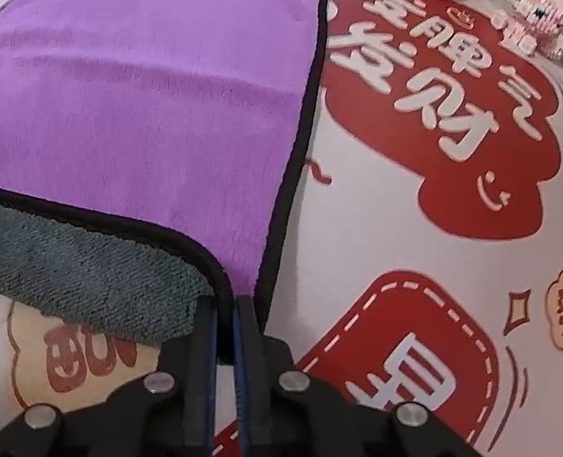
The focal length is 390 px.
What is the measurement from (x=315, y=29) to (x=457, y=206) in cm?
16.3

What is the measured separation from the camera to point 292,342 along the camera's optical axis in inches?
6.34

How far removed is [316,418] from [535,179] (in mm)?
255

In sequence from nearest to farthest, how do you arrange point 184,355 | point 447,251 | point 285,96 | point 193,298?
point 184,355, point 193,298, point 447,251, point 285,96

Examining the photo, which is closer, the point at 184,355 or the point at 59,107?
the point at 184,355

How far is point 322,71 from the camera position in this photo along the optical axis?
0.800ft

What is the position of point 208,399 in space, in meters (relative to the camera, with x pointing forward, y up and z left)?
(0.072, -0.035, 0.014)

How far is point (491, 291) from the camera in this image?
0.614 feet

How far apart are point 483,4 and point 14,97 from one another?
0.498m

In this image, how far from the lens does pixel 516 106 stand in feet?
0.887

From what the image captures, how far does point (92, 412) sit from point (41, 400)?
9.7 centimetres

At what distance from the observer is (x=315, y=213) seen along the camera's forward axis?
19.2 centimetres

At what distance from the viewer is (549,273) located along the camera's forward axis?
19.9 centimetres

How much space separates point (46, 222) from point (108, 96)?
10.4cm

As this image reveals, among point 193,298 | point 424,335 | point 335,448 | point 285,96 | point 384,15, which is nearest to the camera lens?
point 335,448

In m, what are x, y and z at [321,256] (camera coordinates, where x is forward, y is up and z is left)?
(0.181, -0.014, -0.019)

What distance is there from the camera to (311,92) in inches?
8.85

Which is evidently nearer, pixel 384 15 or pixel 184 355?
pixel 184 355

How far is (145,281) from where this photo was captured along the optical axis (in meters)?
0.128

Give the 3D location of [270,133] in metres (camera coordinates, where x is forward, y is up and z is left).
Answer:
(0.206, 0.052, 0.006)

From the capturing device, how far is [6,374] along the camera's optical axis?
13.0cm

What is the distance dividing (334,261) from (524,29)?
35.8 centimetres

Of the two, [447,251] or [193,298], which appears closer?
[193,298]
